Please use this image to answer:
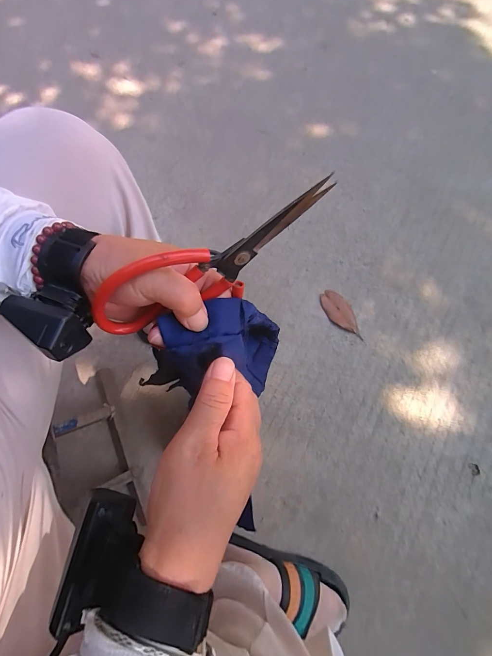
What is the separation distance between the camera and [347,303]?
766 mm

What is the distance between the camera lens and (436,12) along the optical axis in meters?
1.05

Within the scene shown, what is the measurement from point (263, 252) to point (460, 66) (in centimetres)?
89.8

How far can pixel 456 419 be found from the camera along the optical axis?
719mm

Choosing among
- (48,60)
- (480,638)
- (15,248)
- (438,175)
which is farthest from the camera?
(48,60)

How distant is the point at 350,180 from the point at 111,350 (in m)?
0.79

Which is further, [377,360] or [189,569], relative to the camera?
[377,360]

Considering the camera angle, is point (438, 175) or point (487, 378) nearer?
point (487, 378)

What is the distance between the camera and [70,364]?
2.401 feet

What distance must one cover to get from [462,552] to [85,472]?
29.83 inches

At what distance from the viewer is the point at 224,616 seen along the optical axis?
36.2cm

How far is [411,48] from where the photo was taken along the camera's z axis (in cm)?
94.8

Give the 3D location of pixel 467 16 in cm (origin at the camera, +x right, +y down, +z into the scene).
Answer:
(75.2, -106.8, 100.3)

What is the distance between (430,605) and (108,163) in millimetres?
897

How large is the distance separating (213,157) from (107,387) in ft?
2.36

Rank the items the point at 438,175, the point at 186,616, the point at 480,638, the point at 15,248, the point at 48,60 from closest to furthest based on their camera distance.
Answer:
1. the point at 186,616
2. the point at 15,248
3. the point at 480,638
4. the point at 438,175
5. the point at 48,60

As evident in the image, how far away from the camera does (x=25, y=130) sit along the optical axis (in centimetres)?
26.6

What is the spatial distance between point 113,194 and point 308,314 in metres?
0.53

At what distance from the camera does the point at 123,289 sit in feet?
0.67

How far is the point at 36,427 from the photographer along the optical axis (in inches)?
13.64

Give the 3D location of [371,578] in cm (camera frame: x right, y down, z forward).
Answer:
(22.4, 45.1, 64.5)

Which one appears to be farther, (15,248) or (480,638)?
(480,638)

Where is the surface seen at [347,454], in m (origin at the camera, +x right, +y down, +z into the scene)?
(0.206, 0.255, 0.696)
